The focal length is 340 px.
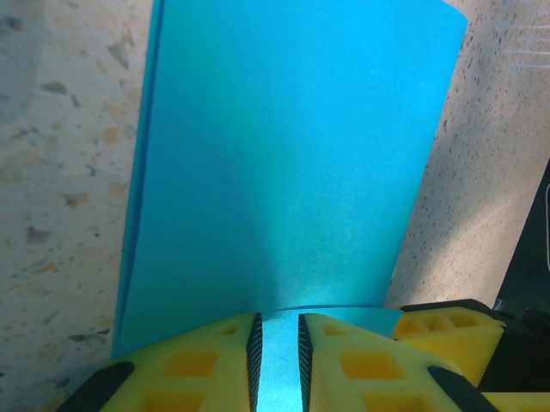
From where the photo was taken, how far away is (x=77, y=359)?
6.1 cm

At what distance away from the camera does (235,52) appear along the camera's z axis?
0.217 ft

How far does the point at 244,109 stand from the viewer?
0.072m

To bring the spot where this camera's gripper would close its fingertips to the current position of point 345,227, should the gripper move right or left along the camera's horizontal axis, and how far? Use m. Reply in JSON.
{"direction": "right", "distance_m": 0.022}

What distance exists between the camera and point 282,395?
114 mm

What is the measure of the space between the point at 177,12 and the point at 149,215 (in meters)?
0.035

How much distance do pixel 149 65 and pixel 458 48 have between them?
0.126 metres

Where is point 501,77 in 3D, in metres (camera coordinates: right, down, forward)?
(0.124, -0.070, 0.182)

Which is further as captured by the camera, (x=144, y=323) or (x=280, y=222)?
(x=280, y=222)

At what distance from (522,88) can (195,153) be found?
0.814 ft

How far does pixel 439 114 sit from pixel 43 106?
0.447 ft

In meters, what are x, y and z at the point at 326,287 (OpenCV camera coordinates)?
(0.017, 0.028, 0.114)

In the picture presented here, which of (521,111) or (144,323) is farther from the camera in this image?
(521,111)

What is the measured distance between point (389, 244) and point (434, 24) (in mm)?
82

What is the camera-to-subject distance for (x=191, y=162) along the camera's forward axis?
67mm

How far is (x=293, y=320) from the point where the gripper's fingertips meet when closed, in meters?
0.014

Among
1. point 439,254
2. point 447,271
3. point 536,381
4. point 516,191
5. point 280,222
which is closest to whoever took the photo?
point 280,222

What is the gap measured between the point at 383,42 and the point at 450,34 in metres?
0.046

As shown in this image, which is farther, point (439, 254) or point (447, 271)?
point (447, 271)

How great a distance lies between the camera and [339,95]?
0.296 ft

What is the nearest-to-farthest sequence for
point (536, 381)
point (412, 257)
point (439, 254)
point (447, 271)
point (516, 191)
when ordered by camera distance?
point (536, 381), point (412, 257), point (439, 254), point (447, 271), point (516, 191)

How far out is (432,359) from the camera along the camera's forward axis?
0.063 m

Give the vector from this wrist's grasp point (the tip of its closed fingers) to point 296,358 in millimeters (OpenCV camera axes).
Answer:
(6, 18, 20)

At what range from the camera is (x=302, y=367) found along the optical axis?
8.2 cm

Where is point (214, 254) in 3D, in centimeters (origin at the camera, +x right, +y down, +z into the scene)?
(-1.4, 1.1, 7.8)

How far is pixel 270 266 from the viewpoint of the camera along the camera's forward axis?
92mm

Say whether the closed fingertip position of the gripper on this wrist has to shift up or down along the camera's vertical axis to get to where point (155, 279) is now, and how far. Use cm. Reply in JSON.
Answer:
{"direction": "up", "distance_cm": 1.9}
